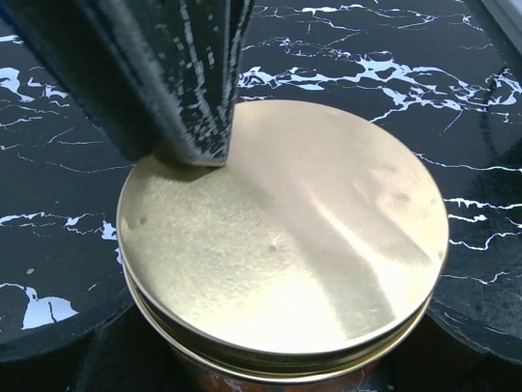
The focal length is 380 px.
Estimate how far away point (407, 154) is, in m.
0.105
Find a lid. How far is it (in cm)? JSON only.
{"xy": [302, 248], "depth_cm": 8.7}
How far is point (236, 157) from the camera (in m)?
0.101
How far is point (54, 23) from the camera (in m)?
0.081
